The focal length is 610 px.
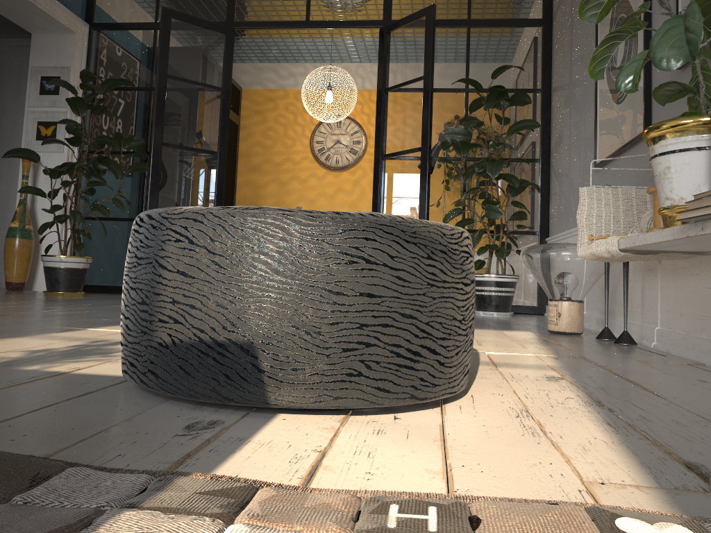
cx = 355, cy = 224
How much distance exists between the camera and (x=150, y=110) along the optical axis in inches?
209

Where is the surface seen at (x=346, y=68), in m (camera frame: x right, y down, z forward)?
(-0.11, -2.01, 7.90)

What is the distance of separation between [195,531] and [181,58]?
16.2 feet

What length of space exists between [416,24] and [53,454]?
4525mm

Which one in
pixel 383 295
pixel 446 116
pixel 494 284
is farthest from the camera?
pixel 446 116

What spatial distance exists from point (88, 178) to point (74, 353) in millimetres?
3311

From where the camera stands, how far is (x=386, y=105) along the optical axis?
16.4 ft

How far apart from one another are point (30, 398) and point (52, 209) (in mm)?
3866

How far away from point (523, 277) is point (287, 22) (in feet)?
9.48

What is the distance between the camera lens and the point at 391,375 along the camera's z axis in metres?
1.01

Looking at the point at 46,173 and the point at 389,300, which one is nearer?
the point at 389,300

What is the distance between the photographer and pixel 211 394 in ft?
3.22

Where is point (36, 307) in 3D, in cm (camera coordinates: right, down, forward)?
(-169, 44, 325)

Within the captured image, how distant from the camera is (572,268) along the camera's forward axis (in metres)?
2.81

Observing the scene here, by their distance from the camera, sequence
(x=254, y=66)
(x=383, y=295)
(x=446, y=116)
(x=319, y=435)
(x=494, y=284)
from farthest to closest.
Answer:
(x=254, y=66) → (x=446, y=116) → (x=494, y=284) → (x=383, y=295) → (x=319, y=435)

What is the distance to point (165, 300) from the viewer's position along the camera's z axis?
40.5 inches

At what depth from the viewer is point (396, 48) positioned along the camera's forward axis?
16.3 feet

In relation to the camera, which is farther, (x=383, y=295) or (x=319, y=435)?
(x=383, y=295)

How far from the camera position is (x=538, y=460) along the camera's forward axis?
2.63 ft

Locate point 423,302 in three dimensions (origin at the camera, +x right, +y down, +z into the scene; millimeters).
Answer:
(115, 134, 1047)

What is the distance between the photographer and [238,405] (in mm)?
1045

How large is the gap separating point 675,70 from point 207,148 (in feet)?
12.1

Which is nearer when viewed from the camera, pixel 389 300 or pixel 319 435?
pixel 319 435
